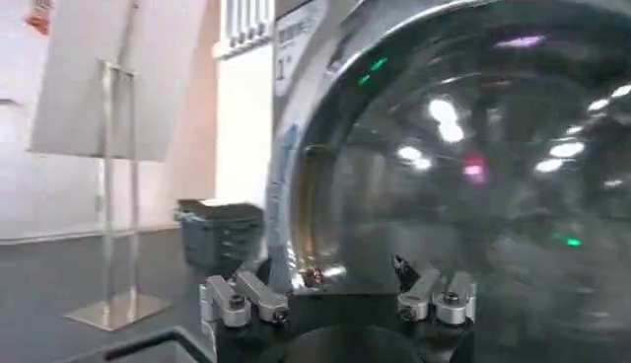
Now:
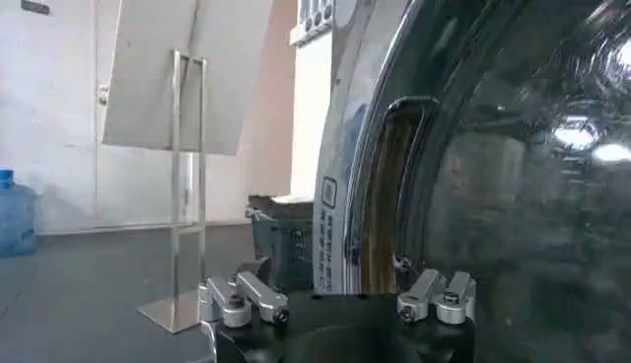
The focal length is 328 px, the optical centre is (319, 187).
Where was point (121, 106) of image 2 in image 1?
[49, 115]
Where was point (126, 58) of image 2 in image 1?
[55, 69]
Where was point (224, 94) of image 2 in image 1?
[154, 104]
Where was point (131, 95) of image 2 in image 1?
[60, 104]
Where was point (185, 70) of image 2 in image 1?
[116, 82]
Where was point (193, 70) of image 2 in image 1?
[124, 82]
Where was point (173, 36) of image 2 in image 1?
[103, 49]
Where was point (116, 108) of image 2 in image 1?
[44, 117]
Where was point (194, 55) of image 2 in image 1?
[126, 68]
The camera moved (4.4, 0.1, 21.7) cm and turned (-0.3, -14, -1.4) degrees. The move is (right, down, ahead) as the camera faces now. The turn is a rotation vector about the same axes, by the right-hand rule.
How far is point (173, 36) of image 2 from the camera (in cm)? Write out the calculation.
Same point in image 1: (103, 49)
Lens distortion: small
With the camera's turn undone = (103, 49) rotated by (0.3, 14, 1.4) degrees = (206, 59)
Disparity in x = 206 - 173 = 33 px
Pixels from centre = 206 - 319 = -113 px
Depth = (focal length * move right - pixels from centre * move ahead) / disparity = (328 * 4.4 - (-113) * 21.7) / 33 = (1443.2 - (-2452.1)) / 33 = 3895.3 / 33 = 118.0 cm
